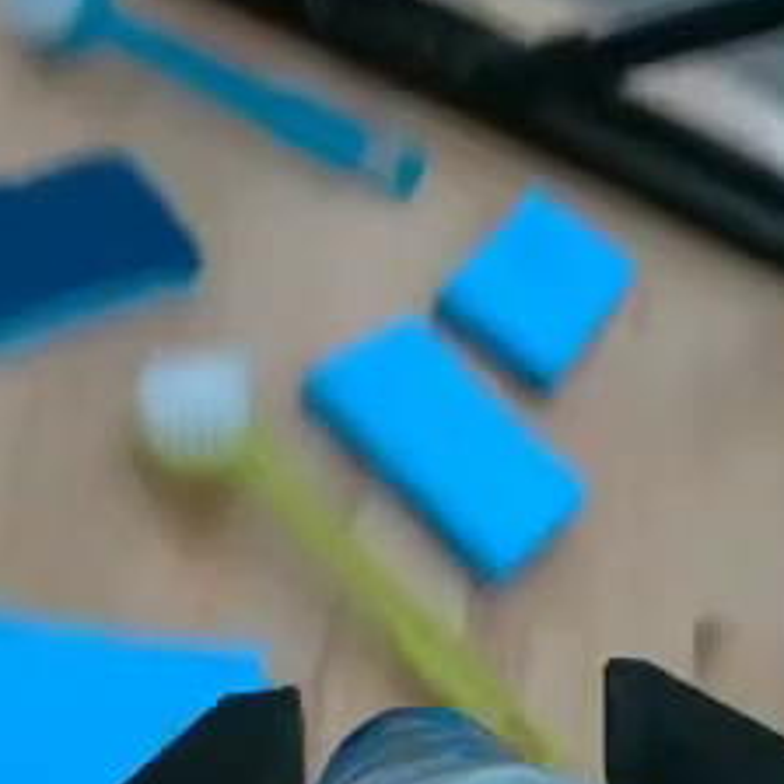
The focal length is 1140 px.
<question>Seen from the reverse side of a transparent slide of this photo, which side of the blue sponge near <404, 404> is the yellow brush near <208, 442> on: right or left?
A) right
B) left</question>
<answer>A) right</answer>
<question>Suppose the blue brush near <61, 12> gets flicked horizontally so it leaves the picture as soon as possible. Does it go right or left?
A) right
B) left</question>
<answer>B) left</answer>
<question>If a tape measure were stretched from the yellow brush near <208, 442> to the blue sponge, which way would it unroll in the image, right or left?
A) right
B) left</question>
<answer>A) right</answer>
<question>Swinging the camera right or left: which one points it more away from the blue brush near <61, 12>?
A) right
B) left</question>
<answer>A) right</answer>
